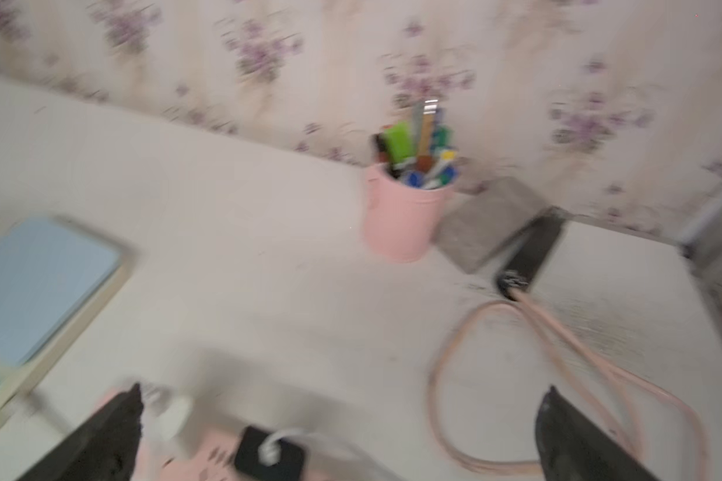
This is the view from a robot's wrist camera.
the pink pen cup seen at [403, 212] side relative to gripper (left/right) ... right
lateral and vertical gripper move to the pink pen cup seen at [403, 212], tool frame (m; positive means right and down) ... [0.075, 0.120]
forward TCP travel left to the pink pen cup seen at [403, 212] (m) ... 0.308
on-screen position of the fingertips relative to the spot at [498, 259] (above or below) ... below
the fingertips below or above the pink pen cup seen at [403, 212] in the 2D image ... below
